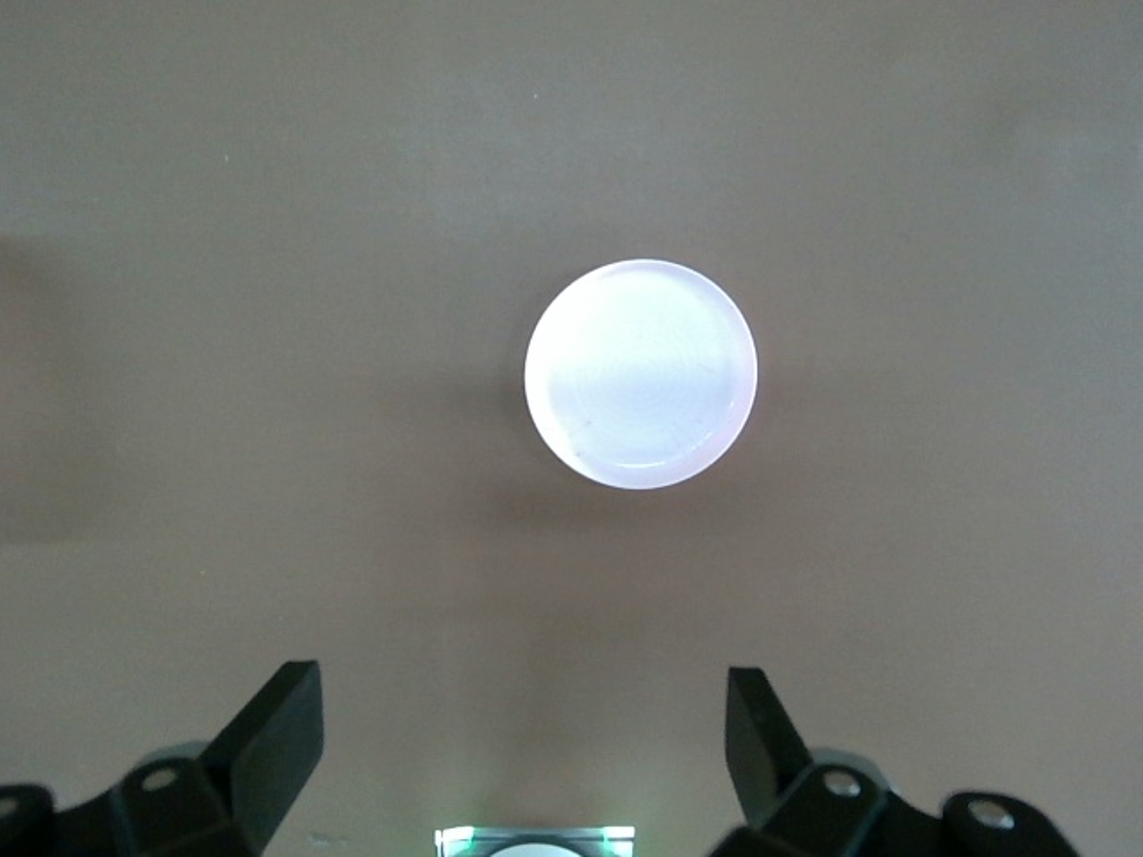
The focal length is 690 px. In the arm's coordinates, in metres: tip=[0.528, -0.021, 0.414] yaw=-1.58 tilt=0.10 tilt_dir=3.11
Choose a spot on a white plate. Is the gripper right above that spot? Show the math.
White plate: pixel (640, 366)
Going straight down, the gripper lands at: (558, 395)
Error right in the image: about 0.067 m
Error up in the image: about 0.022 m
Image right, in the arm's axes = (cos(yaw), sin(yaw)) = (cos(-1.58), sin(-1.58)) = (-0.009, -1.000)
Image up, in the arm's axes = (-sin(yaw), cos(yaw)) = (1.000, -0.009)
Move = error right * image right + error up * image up = 0.067 * (-0.009, -1.000) + 0.022 * (1.000, -0.009) = (0.021, -0.067) m
Goal = tip + move = (0.528, -0.021) + (0.021, -0.067) = (0.549, -0.088) m
Length of the move = sqrt(0.021^2 + (-0.067)^2) = 0.070 m
Lined up (within 0.02 m)? 0.070 >= 0.02, so no
